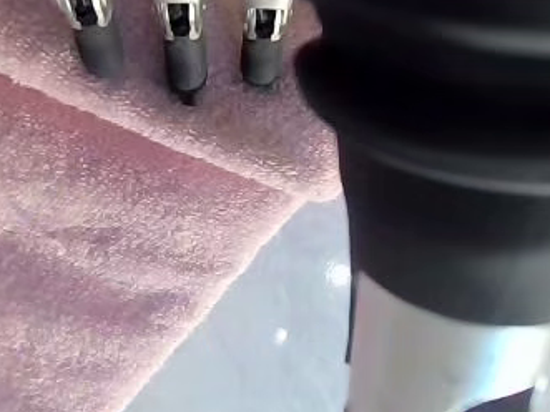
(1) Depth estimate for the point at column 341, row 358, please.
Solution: 12.7 inches
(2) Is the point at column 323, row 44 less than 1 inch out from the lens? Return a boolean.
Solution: false
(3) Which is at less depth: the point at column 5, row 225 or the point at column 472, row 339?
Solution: the point at column 472, row 339
